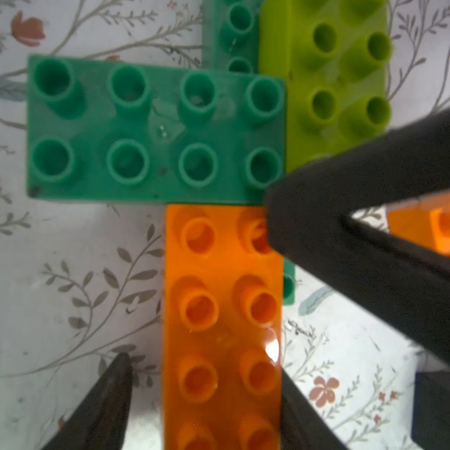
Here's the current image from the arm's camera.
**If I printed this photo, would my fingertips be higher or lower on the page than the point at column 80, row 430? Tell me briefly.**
In the photo, the fingertips appear higher than the point at column 80, row 430.

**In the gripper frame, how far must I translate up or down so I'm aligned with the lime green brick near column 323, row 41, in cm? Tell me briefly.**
Approximately 9.9 cm up.

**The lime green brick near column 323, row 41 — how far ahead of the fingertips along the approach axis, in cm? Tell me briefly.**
The lime green brick near column 323, row 41: 2.5 cm.

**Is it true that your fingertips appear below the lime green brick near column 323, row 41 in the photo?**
Yes.

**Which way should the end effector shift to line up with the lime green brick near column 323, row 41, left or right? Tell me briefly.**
My answer: right.

